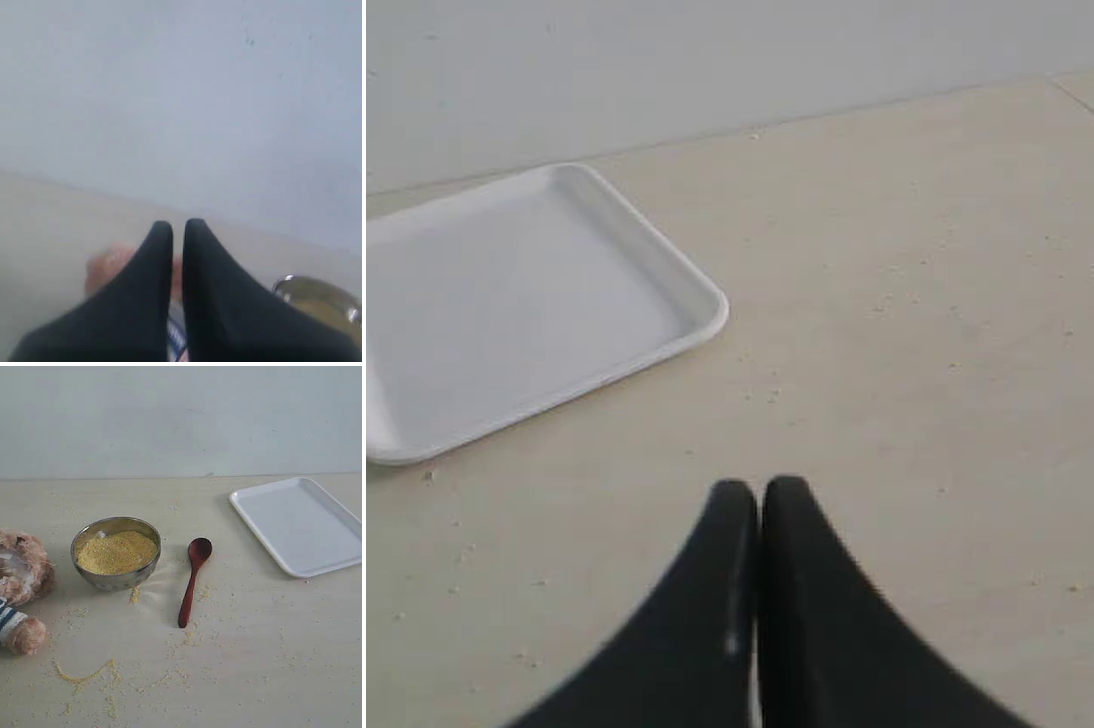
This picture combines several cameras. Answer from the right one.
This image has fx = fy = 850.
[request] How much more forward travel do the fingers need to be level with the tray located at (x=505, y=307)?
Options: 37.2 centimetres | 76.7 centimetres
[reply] 37.2 centimetres
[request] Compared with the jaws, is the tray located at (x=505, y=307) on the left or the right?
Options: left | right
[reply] left
